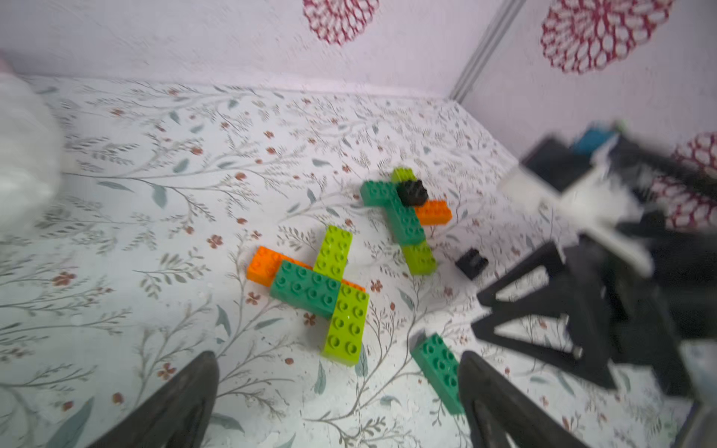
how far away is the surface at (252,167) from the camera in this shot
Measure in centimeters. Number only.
36.9
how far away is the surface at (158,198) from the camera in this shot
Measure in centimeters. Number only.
29.9
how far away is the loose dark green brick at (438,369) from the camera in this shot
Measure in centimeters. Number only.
25.0
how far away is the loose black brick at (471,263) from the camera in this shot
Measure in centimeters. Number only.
35.2
